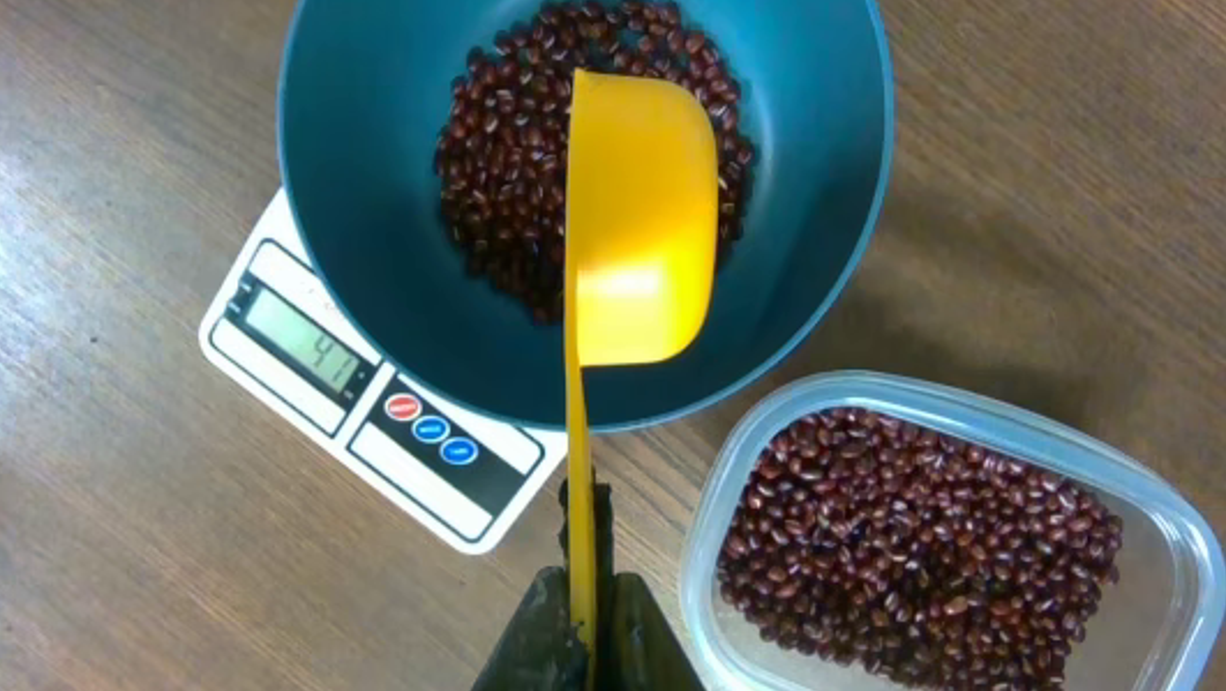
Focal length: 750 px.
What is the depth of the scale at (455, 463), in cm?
30.3
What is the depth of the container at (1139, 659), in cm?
23.2
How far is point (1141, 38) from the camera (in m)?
0.280
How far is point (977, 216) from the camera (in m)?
0.292
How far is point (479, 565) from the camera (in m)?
0.326
